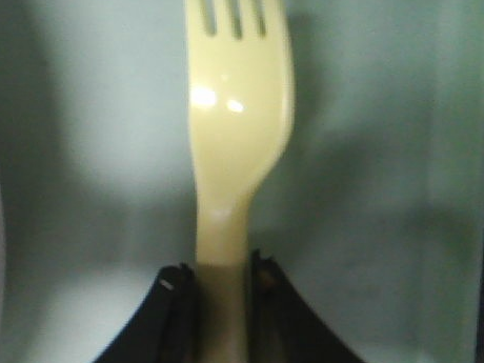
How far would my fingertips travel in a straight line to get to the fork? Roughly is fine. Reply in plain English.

Measured at the fingertips, my distance to the fork is 51 mm.

